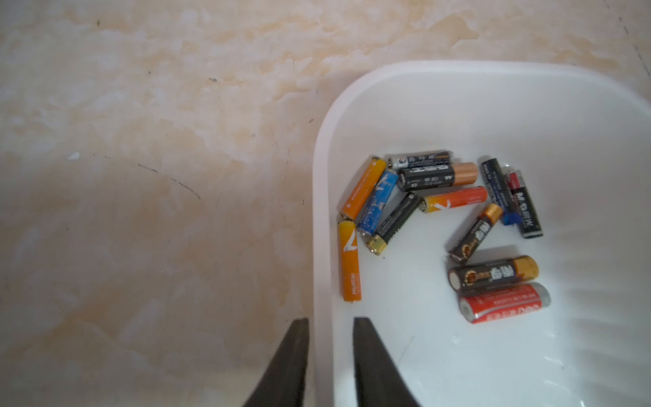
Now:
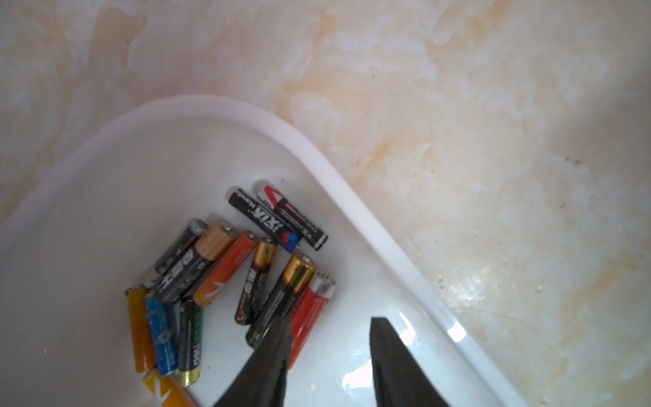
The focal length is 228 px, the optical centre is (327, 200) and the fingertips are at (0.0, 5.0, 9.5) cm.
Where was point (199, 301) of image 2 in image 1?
[428, 203]
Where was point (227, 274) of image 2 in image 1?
[457, 202]
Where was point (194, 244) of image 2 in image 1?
[449, 163]
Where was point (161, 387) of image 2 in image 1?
[354, 239]
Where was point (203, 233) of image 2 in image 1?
[458, 162]
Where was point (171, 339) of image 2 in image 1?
[384, 211]
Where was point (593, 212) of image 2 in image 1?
out of view
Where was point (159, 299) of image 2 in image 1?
[401, 178]
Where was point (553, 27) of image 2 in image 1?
out of view
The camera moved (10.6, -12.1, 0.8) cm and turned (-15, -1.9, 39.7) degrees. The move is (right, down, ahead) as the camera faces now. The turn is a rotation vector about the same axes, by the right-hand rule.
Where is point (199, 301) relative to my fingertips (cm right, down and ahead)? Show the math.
In image 1: (428, 203)
Lens distortion: small
Without the rotation = (428, 203) rotated by (15, 1.9, -39.7) degrees = (400, 71)
Shift in y = 71 - 301 = -230 px
Pixels from centre = 71 - 200 = -129 px
Depth = (focal length * move down - pixels from centre * move ahead) / shift = (228 * (-12.1) - (-129) * 0.8) / (-230) = (-2758.8 - (-103.2)) / (-230) = -2655.6 / (-230) = 11.5 cm
Right of the camera ≈ -6.4 cm
Down from the camera ≈ 4.8 cm
Offset = (right, down, depth) - fingertips = (-6.4, 4.8, 11.5) - (0.0, 5.0, 9.5) = (-6.4, -0.2, 2.0) cm
Between the fingers? no
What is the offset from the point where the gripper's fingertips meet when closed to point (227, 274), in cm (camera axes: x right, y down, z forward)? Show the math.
In image 1: (457, 202)
Lens distortion: small
Without the rotation = (457, 202) rotated by (15, 1.9, -39.7) degrees = (425, 48)
Shift in y = 48 - 274 = -226 px
Pixels from centre = 48 - 200 = -152 px
Depth = (focal length * move down - pixels from centre * move ahead) / shift = (228 * (-12.1) - (-152) * 0.8) / (-226) = (-2758.8 - (-121.6)) / (-226) = -2637.2 / (-226) = 11.7 cm
Right of the camera ≈ -5.1 cm
Down from the camera ≈ 3.5 cm
Offset = (right, down, depth) - fingertips = (-5.1, 3.5, 11.7) - (0.0, 5.0, 9.5) = (-5.1, -1.5, 2.2) cm
Between the fingers? no
